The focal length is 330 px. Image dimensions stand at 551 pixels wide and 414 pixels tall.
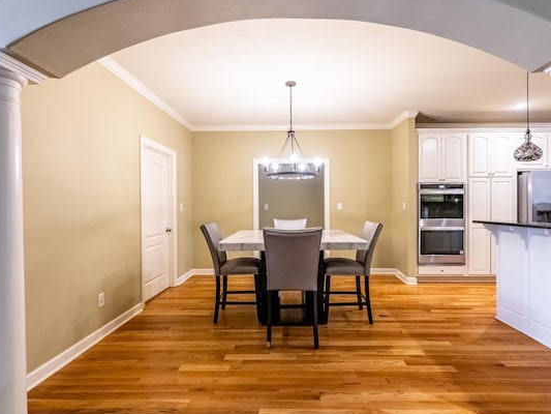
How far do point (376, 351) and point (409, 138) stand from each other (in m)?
3.13

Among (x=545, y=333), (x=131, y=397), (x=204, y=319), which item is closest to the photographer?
(x=131, y=397)

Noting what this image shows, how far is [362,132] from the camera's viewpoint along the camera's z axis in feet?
17.1

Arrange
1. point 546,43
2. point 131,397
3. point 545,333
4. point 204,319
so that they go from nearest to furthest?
point 546,43, point 131,397, point 545,333, point 204,319

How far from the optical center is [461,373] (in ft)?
6.95

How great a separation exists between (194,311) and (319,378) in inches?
71.1

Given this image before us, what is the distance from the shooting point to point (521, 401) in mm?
1813

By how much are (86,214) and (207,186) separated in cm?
281

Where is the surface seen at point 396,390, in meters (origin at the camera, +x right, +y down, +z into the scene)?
(0.73, 1.10, 1.94)

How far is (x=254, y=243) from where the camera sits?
2675 millimetres

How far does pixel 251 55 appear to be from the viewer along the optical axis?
2.81 metres

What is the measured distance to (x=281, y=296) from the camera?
13.0ft

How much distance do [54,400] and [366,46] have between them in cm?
323

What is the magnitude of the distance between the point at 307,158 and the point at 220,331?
317 centimetres

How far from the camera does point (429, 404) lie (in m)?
1.80

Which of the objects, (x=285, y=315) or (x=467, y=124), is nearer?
(x=285, y=315)

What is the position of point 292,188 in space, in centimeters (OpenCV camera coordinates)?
(36, -39, 696)

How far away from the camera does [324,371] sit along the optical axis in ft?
7.13

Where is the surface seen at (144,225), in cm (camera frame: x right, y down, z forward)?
(-144, 20, 365)

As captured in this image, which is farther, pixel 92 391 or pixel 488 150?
pixel 488 150

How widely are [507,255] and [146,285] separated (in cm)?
374

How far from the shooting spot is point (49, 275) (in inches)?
87.5

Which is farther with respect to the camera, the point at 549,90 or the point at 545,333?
the point at 549,90
